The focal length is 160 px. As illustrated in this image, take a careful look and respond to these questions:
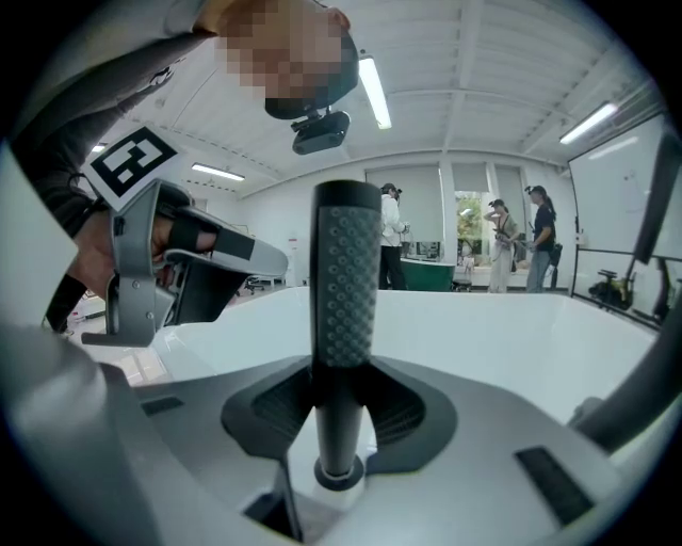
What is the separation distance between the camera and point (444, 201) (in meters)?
2.522

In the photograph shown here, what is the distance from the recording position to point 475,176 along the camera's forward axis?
2.248 m

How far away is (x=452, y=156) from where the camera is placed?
2.281 meters

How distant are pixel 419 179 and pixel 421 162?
1.124 feet

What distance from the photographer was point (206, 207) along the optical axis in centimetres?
328.8

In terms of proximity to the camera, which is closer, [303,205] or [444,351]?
[444,351]

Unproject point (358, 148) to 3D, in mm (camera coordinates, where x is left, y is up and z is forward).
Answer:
(-292, 2426, 2655)

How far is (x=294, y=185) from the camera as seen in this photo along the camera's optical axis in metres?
3.490

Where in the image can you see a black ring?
(339, 471)

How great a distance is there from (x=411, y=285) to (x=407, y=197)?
1.736m

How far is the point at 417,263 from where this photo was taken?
224.0 cm

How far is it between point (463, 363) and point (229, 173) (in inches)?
157.70

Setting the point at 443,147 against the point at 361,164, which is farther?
the point at 361,164

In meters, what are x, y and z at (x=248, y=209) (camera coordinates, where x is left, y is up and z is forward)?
(2.775, 1.881, 4.135)

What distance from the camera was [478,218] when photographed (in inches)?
95.07

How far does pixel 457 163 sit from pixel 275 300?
3712mm

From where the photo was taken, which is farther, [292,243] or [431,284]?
[292,243]

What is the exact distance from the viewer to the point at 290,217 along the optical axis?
3.669m
